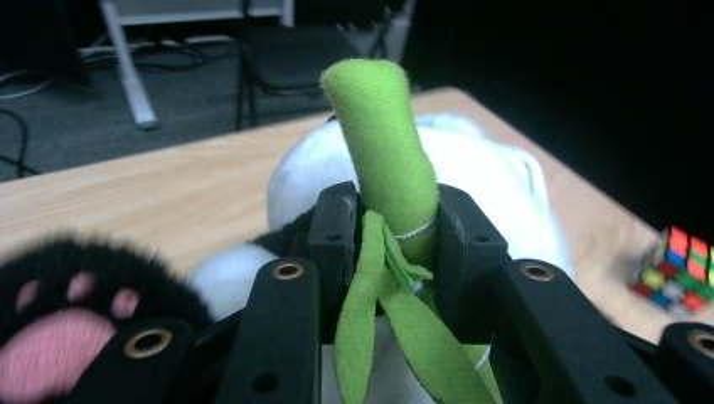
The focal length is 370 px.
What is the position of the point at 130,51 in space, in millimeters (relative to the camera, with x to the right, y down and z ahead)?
(-1124, -752, 1799)

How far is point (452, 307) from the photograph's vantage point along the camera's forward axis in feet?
0.277

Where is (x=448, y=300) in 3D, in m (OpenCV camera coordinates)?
(0.022, 0.023, 0.087)

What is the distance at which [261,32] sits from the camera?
3.805ft

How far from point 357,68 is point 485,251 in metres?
0.050

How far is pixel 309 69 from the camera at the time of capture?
1035 mm

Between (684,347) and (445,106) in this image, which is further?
(445,106)

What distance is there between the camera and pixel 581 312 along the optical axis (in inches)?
2.42

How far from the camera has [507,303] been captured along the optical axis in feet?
0.231

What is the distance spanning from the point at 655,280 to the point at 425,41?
1.311 m

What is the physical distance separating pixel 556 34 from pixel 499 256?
1109 millimetres

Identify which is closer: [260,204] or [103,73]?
[260,204]

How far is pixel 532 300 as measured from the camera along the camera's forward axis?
0.211 ft

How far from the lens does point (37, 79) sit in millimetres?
1542

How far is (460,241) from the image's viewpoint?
80mm

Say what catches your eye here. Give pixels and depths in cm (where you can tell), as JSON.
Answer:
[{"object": "green leaves", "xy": [396, 320]}, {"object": "green bamboo stalk", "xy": [383, 159], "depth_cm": 8.8}]

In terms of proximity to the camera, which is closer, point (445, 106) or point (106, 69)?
point (445, 106)

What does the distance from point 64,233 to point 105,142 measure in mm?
1216
